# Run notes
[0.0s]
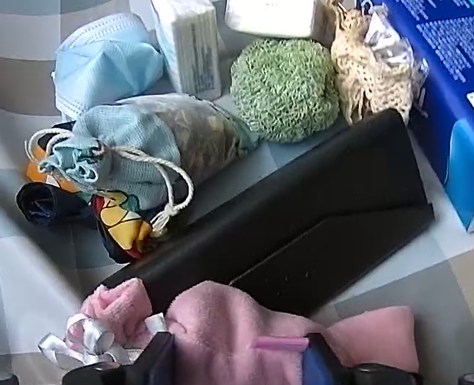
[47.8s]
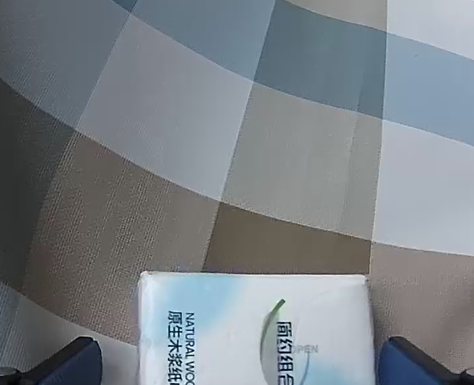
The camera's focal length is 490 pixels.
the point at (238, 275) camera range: 14.3 cm
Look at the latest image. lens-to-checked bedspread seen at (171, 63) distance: 19.5 cm
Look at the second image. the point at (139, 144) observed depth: 17.6 cm
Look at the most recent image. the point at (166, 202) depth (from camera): 17.5 cm
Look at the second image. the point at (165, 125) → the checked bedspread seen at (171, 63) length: 2.9 cm
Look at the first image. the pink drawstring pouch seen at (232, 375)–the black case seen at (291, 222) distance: 8.1 cm
